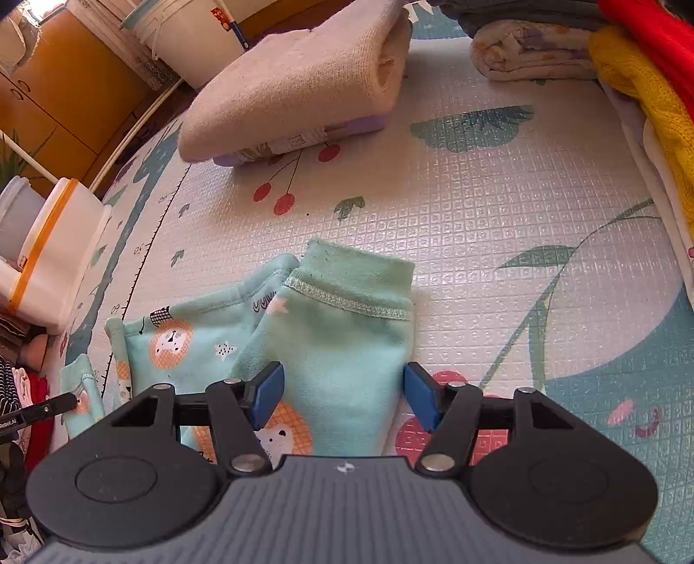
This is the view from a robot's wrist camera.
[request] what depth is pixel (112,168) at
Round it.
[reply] 38 in
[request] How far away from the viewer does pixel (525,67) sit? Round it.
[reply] 8 in
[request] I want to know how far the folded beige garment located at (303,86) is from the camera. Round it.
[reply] 8 in
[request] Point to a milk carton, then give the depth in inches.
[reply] can't see any milk carton
